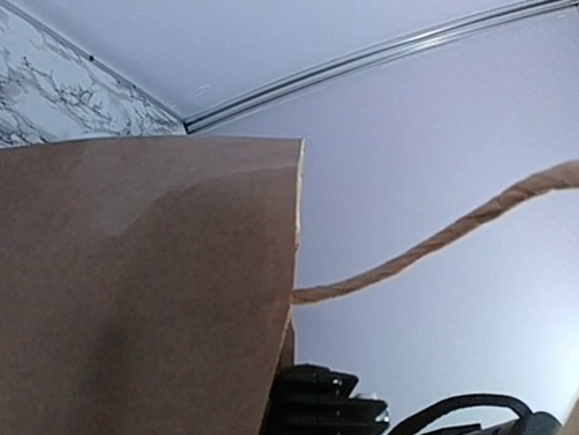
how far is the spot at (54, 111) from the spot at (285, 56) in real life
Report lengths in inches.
19.4 in.
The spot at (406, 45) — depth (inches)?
36.1 in.
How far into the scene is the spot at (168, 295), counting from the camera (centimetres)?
12.5 cm.
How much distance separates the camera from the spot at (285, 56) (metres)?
0.888 m.
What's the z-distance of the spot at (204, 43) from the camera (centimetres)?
77.7 cm.
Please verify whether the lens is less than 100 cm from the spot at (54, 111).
Yep.
